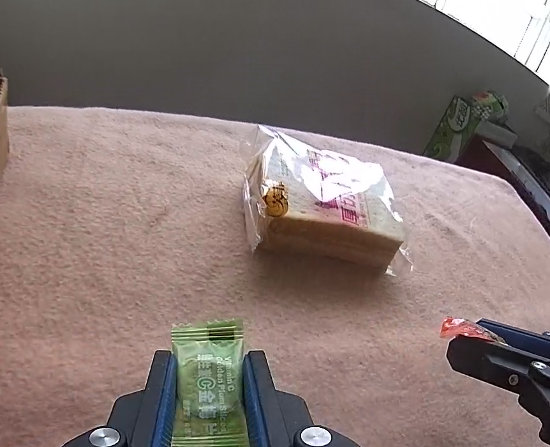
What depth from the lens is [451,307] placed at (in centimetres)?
27.5

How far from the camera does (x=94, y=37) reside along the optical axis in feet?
2.050

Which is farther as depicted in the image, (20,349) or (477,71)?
(477,71)

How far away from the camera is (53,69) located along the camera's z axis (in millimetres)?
635

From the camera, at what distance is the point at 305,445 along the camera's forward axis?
7.3cm

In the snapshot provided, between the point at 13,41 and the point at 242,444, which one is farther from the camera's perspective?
the point at 13,41

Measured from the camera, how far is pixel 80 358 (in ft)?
0.503

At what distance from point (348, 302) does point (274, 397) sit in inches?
6.21

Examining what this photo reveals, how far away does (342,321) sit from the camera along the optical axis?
22.7 cm

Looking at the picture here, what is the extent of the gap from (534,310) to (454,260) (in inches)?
4.18

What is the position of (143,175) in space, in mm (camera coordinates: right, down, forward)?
(-93, -35, 267)

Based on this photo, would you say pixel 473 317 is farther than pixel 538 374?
Yes

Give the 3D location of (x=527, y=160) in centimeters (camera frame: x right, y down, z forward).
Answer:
(77.4, -20.4, 100.6)

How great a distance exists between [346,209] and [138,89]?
0.627 metres

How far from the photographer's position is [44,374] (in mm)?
140

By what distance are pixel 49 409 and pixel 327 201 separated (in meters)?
0.195

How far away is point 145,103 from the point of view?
0.751 meters
